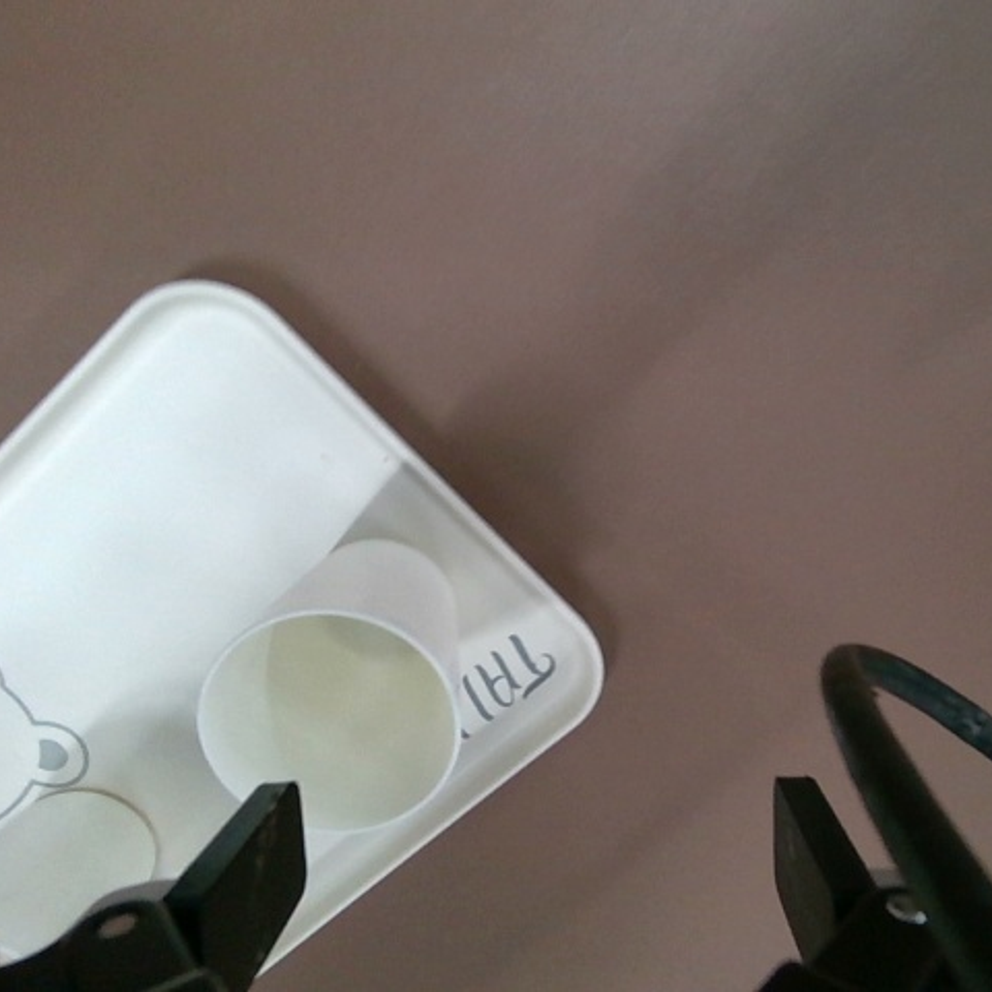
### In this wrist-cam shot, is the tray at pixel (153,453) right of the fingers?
no

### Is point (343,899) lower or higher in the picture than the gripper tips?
lower

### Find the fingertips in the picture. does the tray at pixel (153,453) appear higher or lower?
higher

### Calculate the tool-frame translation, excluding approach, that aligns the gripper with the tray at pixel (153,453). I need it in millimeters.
145 mm left, then 62 mm up

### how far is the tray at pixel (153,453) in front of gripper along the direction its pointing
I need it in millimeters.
132 mm

